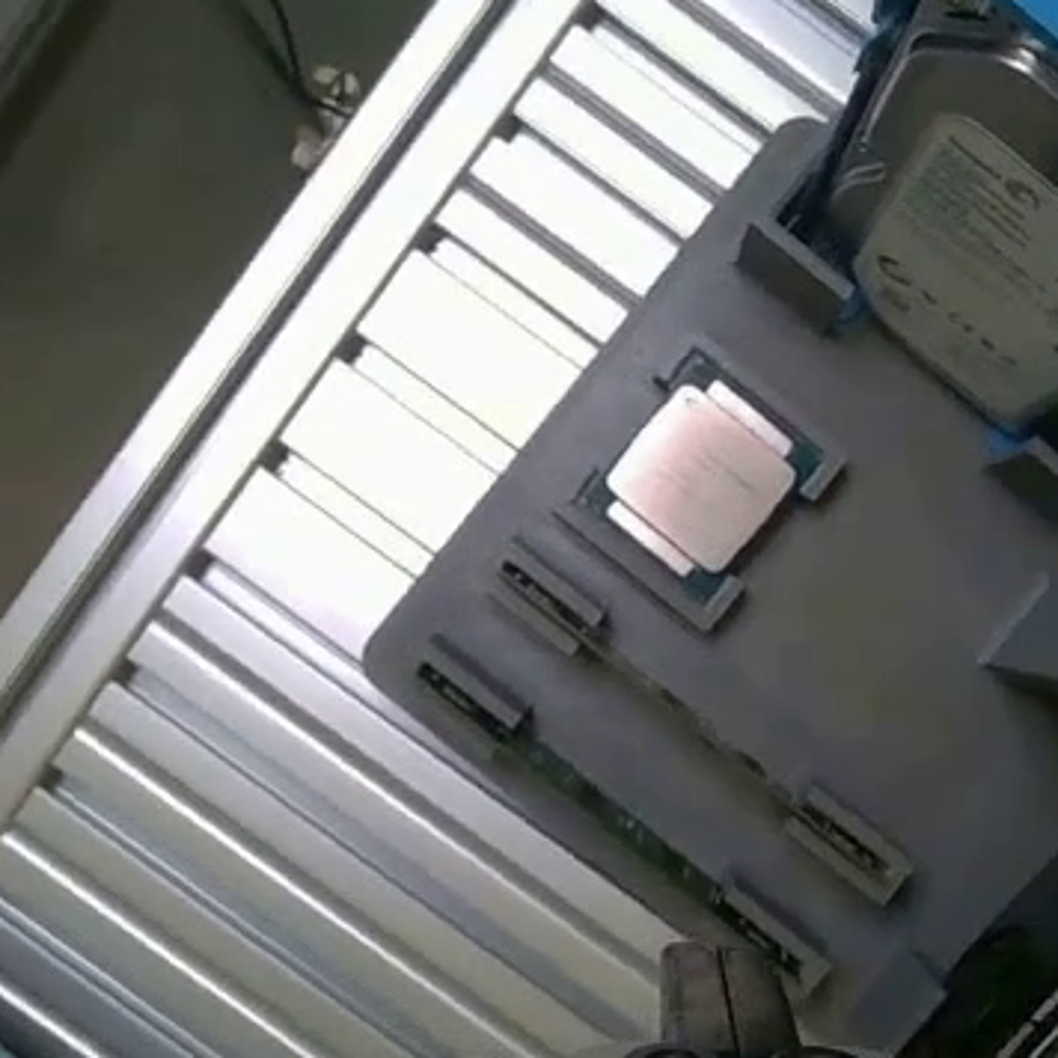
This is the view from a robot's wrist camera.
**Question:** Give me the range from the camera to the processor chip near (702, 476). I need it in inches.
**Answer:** 12.9 inches or so.

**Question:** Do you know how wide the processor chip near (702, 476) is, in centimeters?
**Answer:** About 4.3 centimeters, judging by the image.

